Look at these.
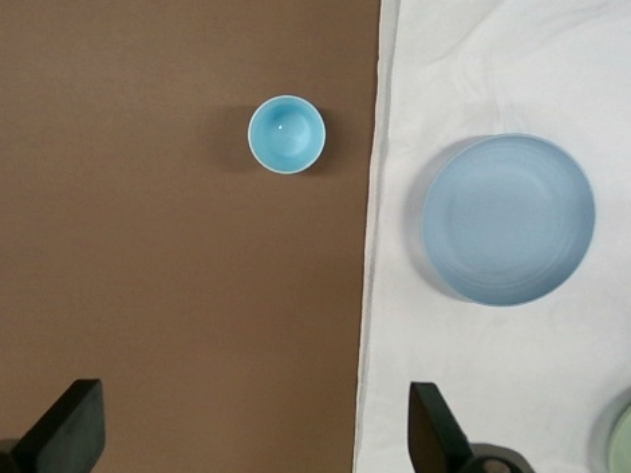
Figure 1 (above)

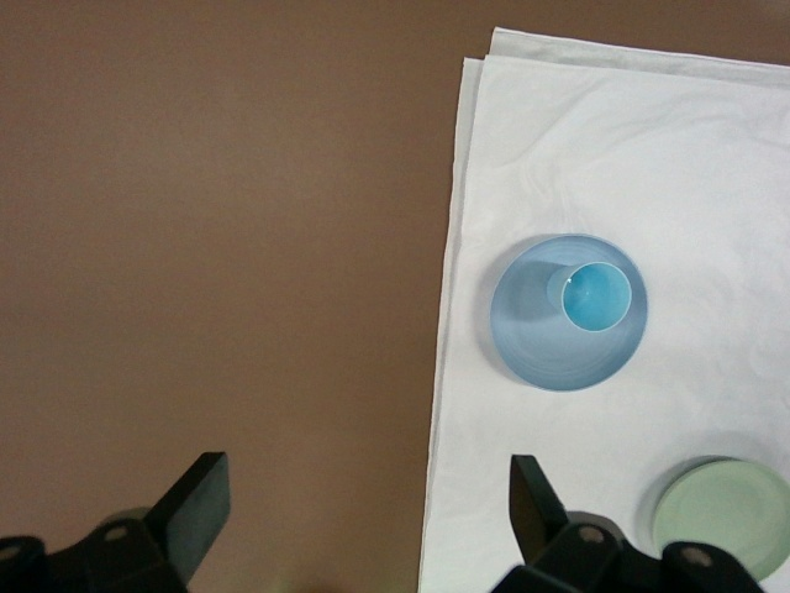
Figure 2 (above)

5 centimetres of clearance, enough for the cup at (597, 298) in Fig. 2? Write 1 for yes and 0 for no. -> 0
